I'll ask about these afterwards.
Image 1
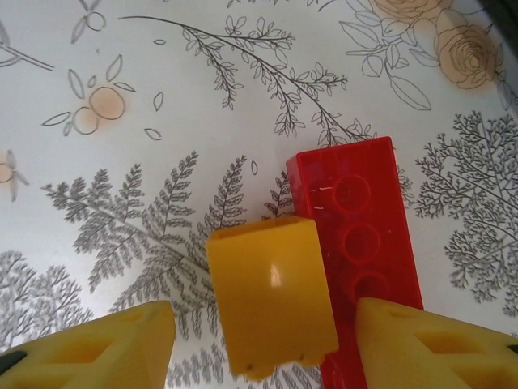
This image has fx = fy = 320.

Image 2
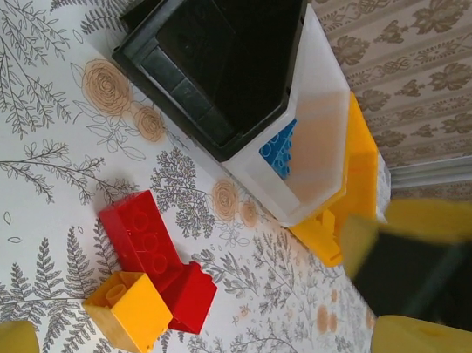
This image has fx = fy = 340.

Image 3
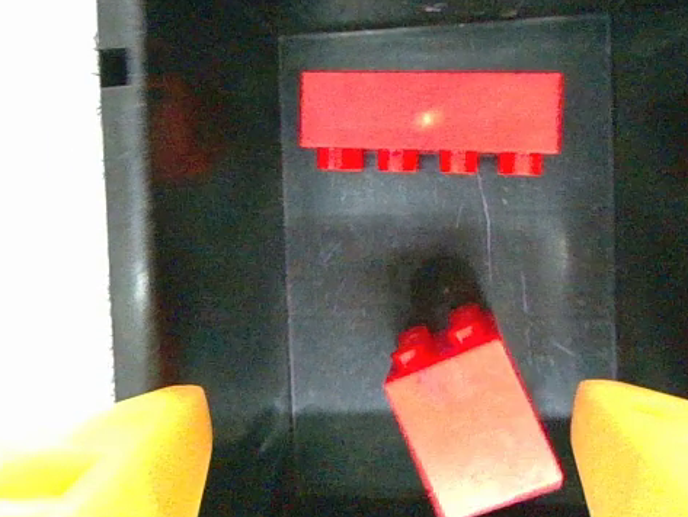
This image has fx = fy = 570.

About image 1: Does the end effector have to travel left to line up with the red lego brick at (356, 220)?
No.
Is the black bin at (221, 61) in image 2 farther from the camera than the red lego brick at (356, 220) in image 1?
Yes.
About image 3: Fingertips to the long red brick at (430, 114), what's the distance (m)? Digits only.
0.072
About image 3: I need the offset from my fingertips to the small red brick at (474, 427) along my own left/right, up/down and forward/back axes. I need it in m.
0.020 right, 0.034 down and 0.027 forward
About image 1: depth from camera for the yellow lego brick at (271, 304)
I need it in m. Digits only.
0.088
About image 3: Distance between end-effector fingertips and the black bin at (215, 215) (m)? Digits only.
0.061
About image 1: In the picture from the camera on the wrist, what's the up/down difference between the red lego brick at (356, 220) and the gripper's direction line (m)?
0.022 up
